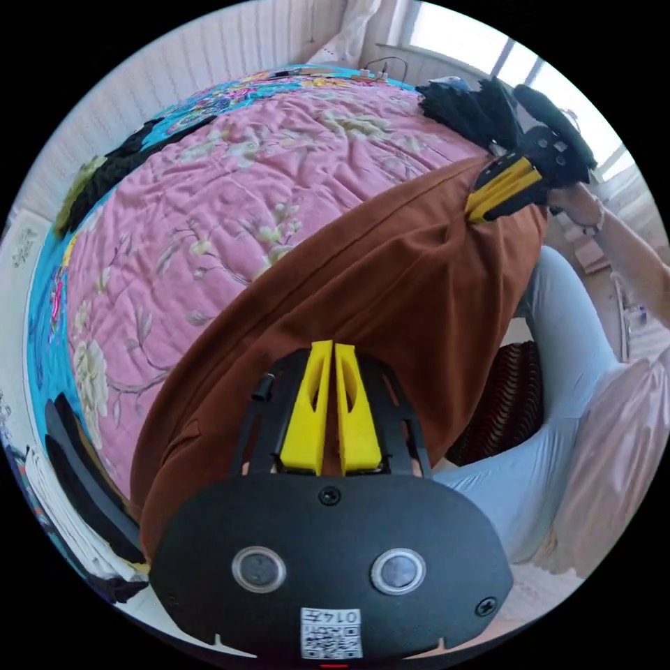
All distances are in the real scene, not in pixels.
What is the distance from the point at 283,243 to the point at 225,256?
0.069 meters

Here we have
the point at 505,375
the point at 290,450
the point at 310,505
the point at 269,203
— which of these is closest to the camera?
the point at 310,505

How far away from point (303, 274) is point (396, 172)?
273 millimetres

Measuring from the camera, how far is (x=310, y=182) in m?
0.228

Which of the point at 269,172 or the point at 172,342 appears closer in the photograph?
the point at 172,342

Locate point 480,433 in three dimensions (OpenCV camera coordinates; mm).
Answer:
(343, 222, 365)

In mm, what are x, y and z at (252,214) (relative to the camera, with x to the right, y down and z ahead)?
(-108, -161, 205)

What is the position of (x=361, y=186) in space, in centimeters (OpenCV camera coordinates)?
(3.4, -22.6, 23.3)

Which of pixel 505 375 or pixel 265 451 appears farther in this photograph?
pixel 505 375

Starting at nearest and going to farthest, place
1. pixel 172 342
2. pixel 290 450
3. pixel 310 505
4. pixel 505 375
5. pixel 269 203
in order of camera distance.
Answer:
pixel 310 505 → pixel 290 450 → pixel 172 342 → pixel 269 203 → pixel 505 375

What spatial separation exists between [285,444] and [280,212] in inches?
9.91

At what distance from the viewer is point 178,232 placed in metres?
0.194

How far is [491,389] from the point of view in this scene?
395 millimetres

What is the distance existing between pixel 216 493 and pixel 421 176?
402mm

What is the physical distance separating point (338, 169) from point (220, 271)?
24.1cm

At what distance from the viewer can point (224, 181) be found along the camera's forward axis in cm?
21.6

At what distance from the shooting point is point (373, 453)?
0.062 metres

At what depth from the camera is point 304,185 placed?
22.5cm

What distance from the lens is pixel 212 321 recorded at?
0.179 meters

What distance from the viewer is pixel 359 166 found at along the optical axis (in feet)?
0.812

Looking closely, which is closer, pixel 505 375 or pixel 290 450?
pixel 290 450

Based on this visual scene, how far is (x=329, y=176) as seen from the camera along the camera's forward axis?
9.26 inches

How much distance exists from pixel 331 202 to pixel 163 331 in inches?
10.27
